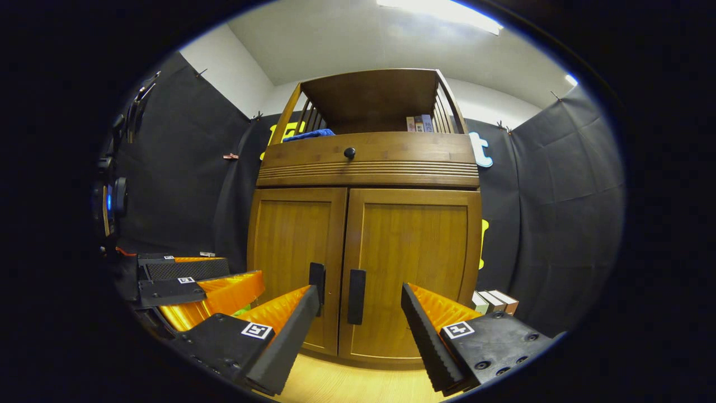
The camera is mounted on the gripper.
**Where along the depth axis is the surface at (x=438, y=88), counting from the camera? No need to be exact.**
0.52m.

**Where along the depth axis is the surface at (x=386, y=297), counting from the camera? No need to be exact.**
0.31m.

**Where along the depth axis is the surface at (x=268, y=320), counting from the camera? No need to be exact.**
0.08m.

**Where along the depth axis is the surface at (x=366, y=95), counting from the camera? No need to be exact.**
0.66m.

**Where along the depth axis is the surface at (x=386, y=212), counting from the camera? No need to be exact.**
0.35m.

